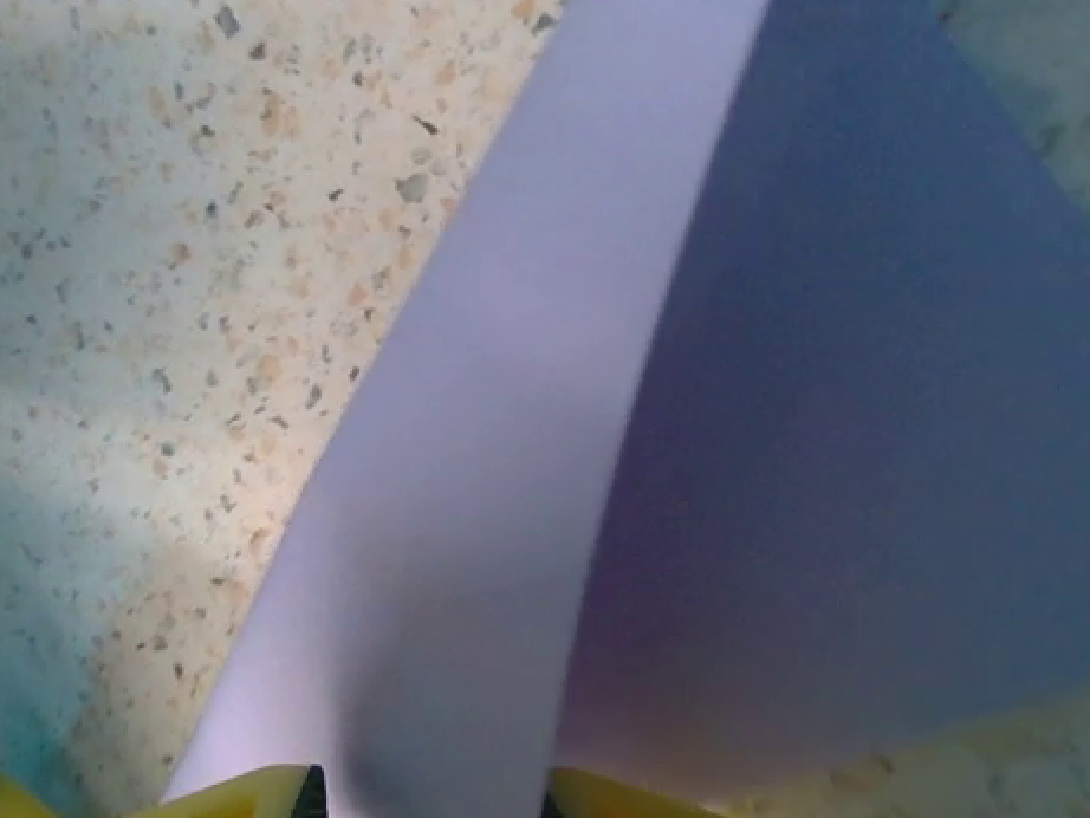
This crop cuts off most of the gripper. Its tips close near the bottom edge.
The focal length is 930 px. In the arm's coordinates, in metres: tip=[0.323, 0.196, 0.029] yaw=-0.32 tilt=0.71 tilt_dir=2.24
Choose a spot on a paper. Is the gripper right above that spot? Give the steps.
Paper: at (644, 436)
Spot straight below the gripper: (526, 744)
Offset right in the picture ~ 0.016 m
Offset up in the picture ~ 0.037 m
Picture right, in the arm's axes = (cos(yaw), sin(yaw)) = (cos(-0.32), sin(-0.32)) = (0.949, -0.315)
Picture up, in the arm's axes = (-sin(yaw), cos(yaw)) = (0.315, 0.949)
Move = offset right * picture right + offset up * picture up = 0.016 * (0.949, -0.315) + 0.037 * (0.315, 0.949) = (0.027, 0.030) m
Target = tip + move = (0.323, 0.196) + (0.027, 0.030) = (0.350, 0.226) m
Distance to move = sqrt(0.027**2 + 0.030**2) = 0.040 m
Lined up (within 0.02 m)? 0.040 >= 0.02, so no
